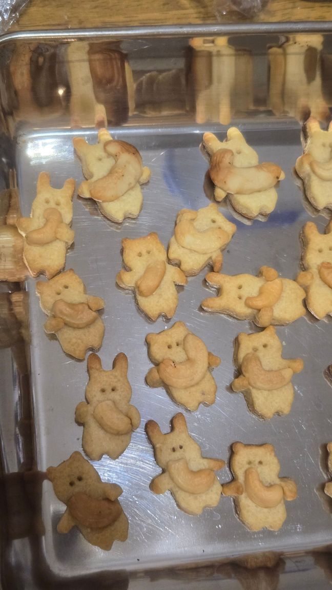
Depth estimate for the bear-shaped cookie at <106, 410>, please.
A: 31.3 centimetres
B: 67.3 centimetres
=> A: 31.3 centimetres
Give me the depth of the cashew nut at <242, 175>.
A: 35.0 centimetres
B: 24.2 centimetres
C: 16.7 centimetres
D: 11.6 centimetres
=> A: 35.0 centimetres
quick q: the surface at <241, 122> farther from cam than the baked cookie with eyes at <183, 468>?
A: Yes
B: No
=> A: Yes
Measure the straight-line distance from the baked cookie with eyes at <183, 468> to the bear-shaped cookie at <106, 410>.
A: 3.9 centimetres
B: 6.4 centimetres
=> A: 3.9 centimetres
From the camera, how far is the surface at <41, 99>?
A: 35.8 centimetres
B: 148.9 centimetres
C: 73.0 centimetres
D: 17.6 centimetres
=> A: 35.8 centimetres
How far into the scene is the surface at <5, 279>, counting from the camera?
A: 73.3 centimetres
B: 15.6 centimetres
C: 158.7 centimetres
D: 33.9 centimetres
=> D: 33.9 centimetres
